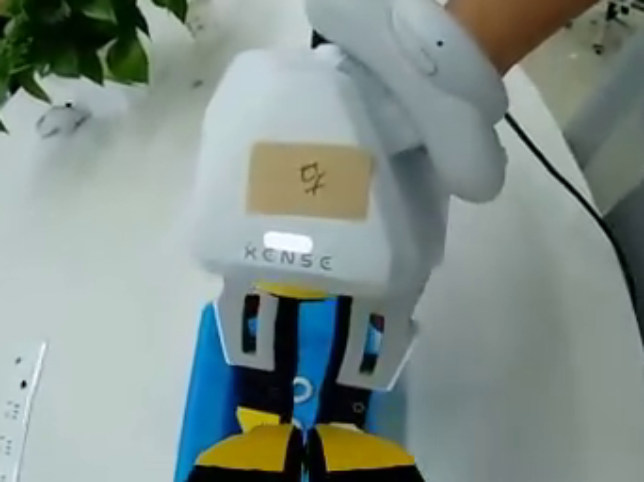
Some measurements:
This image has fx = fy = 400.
Q: Test: the tan sticker width greater than 3.4 centimeters? Write 1 for yes and 0 for no.
A: 0
Q: Work out how far the tan sticker is from the camera's viewpoint. Use cm.
A: about 7.9 centimeters
Q: What's the biggest dimension of the tan sticker in cm?
A: about 2.4 centimeters
